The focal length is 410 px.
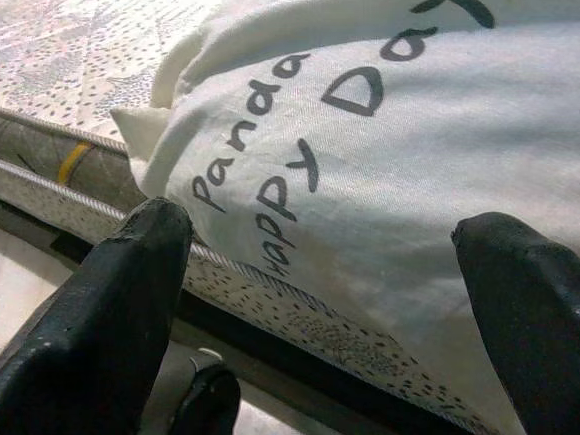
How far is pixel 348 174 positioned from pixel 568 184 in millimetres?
63

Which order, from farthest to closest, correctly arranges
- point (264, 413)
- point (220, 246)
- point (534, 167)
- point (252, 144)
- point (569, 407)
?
1. point (264, 413)
2. point (220, 246)
3. point (252, 144)
4. point (534, 167)
5. point (569, 407)

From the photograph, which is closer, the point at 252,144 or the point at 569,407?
the point at 569,407

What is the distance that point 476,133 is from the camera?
119mm

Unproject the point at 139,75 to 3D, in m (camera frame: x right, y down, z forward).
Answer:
(-0.178, -0.168, 0.479)

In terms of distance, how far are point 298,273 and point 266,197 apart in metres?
0.038

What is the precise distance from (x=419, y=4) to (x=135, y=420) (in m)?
0.142

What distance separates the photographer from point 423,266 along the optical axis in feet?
0.417

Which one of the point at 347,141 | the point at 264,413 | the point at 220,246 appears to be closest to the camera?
the point at 347,141

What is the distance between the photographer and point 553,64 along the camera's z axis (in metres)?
0.112

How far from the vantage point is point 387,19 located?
143 millimetres

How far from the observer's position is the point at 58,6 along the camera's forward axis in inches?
29.14

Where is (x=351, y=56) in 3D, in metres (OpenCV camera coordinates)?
(0.023, -0.060, 0.151)

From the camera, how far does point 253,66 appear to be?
0.184 meters

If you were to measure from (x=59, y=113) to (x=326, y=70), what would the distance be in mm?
418

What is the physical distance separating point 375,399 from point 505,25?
38.3 centimetres

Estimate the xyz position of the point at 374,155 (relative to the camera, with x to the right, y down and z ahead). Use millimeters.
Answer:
(28, -20, 134)

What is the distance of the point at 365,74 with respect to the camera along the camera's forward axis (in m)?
0.144

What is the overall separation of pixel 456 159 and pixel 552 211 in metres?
0.029

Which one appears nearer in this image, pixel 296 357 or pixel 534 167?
pixel 534 167

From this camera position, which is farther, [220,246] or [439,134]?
[220,246]

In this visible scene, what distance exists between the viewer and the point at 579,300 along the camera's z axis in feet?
0.211

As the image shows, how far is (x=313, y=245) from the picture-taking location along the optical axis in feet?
0.513
